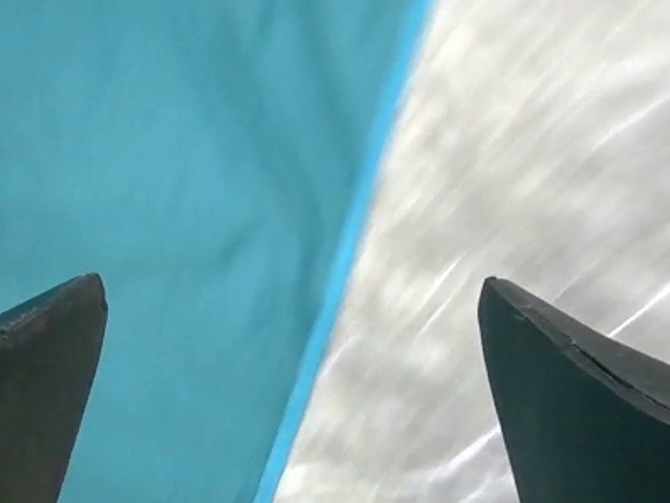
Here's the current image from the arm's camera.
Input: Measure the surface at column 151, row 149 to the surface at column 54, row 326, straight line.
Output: The distance is about 221 mm.
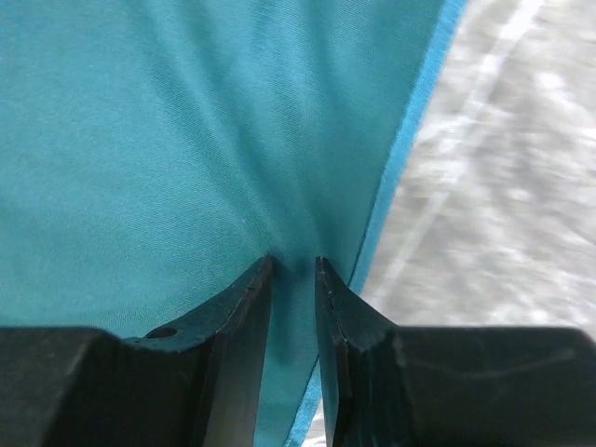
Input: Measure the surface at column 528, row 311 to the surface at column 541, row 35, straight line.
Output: The distance is about 128 mm.
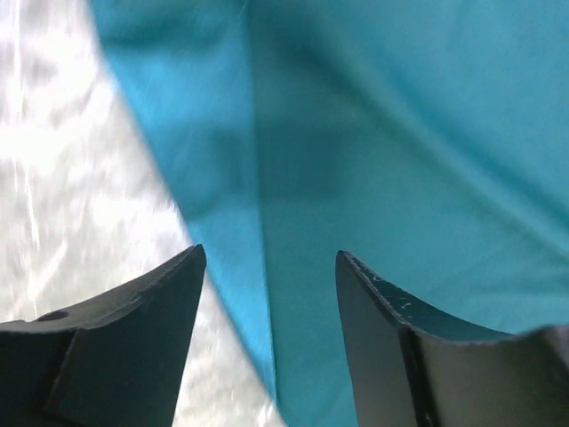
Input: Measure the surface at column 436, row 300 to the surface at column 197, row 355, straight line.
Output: The distance is about 166 mm.
